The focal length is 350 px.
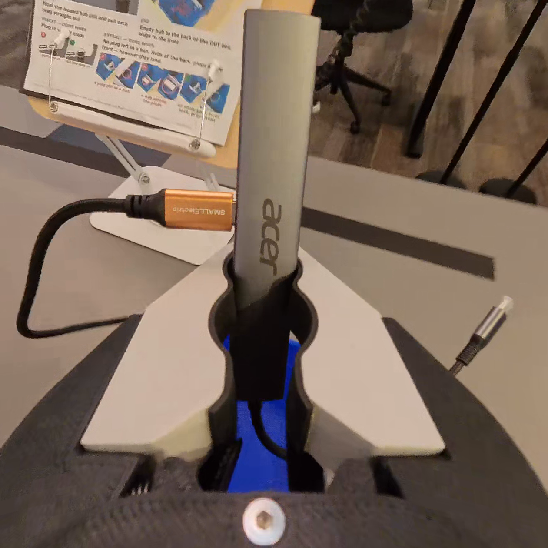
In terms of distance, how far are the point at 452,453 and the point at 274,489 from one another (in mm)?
330

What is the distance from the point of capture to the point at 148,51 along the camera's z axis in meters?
0.401

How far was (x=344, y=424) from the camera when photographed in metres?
0.067

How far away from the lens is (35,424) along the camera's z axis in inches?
2.53

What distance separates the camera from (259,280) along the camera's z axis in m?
0.112

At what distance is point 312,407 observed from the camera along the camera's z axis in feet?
0.229

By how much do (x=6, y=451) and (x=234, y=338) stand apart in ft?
0.222

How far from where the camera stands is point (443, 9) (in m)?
3.212

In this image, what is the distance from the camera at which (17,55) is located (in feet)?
7.855

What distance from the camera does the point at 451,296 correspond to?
0.491 meters

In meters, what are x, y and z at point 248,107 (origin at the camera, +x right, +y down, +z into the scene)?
(-0.007, -0.046, 0.099)

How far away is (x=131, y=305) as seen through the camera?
18.08 inches

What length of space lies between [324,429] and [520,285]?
553 mm

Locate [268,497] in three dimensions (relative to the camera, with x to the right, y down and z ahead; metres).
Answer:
(-0.001, 0.034, 0.052)

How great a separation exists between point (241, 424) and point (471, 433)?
0.341 meters

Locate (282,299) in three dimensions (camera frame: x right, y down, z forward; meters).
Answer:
(0.003, 0.009, 0.115)
